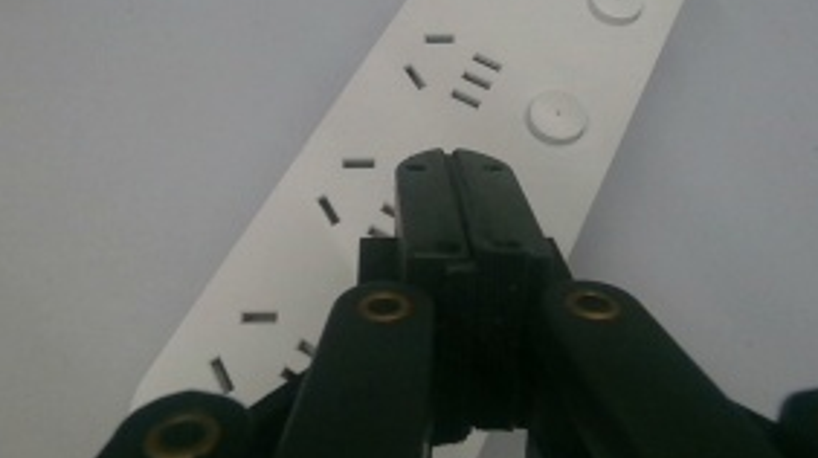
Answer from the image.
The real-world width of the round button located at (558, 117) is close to 1.4cm.
